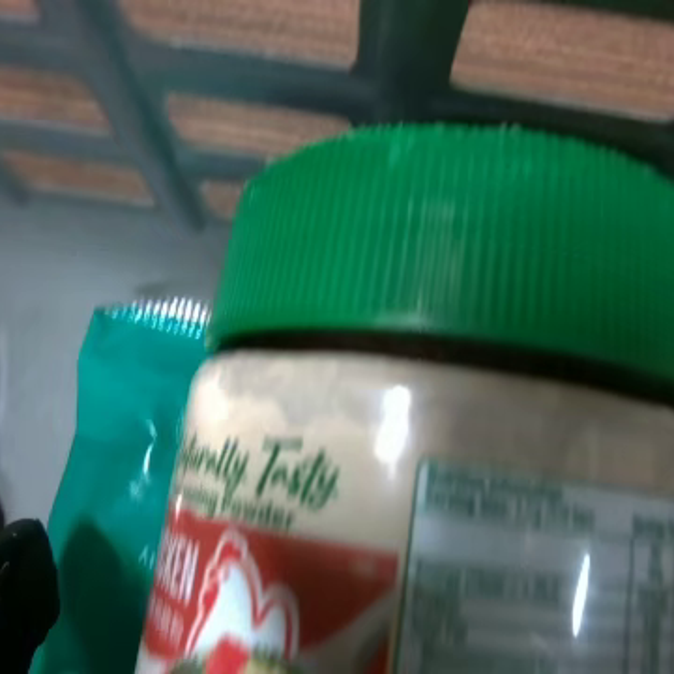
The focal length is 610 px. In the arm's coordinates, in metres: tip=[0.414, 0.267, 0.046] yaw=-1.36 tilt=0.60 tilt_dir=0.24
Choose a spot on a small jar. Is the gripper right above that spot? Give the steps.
Small jar: at (437, 506)
Going straight down, the gripper lands at: (343, 553)
Error right in the picture ≈ 0.010 m
Error up in the picture ≈ 0.013 m
Picture right, in the arm's axes = (cos(yaw), sin(yaw)) = (cos(-1.36), sin(-1.36)) = (0.209, -0.978)
Picture up, in the arm's axes = (-sin(yaw), cos(yaw)) = (0.978, 0.209)
Move = error right × picture right + error up × picture up = 0.010 × (0.209, -0.978) + 0.013 × (0.978, 0.209) = (0.015, -0.007) m
Target = tip + move = (0.414, 0.267) + (0.015, -0.007) = (0.429, 0.260) m
Length of the move = √(0.015² + (-0.007)²) = 0.017 m
Lined up (within 0.02 m)? 0.017 < 0.02, so yes
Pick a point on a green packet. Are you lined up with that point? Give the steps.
Green packet: at (143, 354)
Going straight down, the gripper lands at: (343, 553)
Error right in the picture ≈ -0.040 m
Error up in the picture ≈ 0.034 m
Picture right, in the arm's axes = (cos(yaw), sin(yaw)) = (cos(-1.36), sin(-1.36)) = (0.209, -0.978)
Picture up, in the arm's axes = (-sin(yaw), cos(yaw)) = (0.978, 0.209)
Move = error right × picture right + error up × picture up = -0.040 × (0.209, -0.978) + 0.034 × (0.978, 0.209) = (0.025, 0.046) m
Target = tip + move = (0.414, 0.267) + (0.025, 0.046) = (0.439, 0.313) m
Length of the move = √(0.025² + 0.046²) = 0.052 m
Lined up (within 0.02 m)? 0.052 ≥ 0.02, so no
